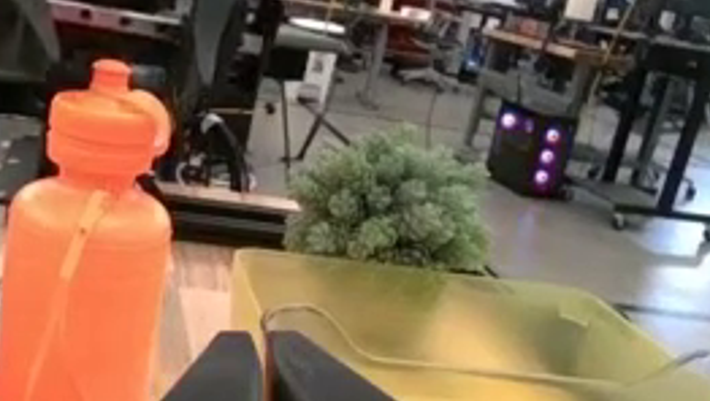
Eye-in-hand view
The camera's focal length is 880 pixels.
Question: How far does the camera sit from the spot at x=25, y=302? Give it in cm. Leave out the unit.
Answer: 33.7

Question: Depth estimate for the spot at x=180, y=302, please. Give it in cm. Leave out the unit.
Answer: 63.2

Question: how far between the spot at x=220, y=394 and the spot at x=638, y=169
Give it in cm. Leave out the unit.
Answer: 532.9

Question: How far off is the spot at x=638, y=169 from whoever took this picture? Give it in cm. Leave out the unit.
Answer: 519.2

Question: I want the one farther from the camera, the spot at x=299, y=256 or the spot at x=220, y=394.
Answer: spot at x=299, y=256

